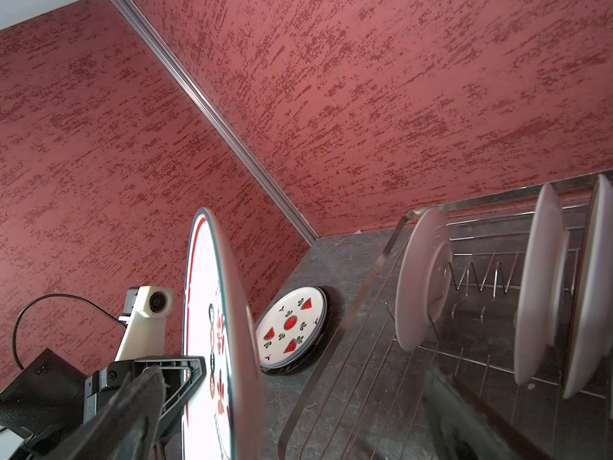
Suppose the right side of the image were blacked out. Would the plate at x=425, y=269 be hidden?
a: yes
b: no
a
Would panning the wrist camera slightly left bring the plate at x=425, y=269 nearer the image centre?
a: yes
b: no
b
